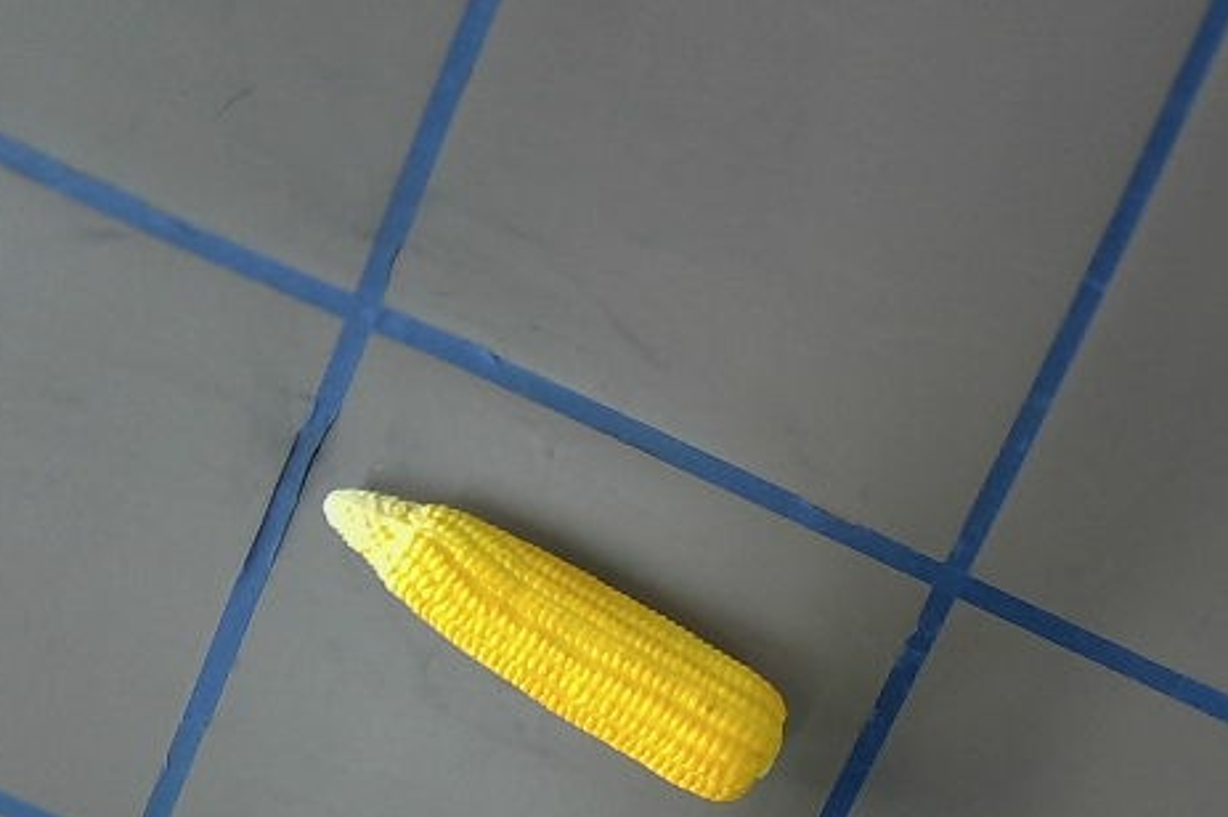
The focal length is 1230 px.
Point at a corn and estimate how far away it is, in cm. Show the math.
Position in the image: (603, 661)
Edges: (330, 497), (769, 760)
Size in the image = √((769 - 330)² + (760 - 497)²) = 512 px
True size ≈ 18.3 cm
Distance = focal length · true size / size in the image = 1230 · 18.3 / 512 = 44.0 cm
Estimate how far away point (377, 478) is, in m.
0.46
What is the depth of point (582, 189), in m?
0.45
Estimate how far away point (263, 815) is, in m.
0.48
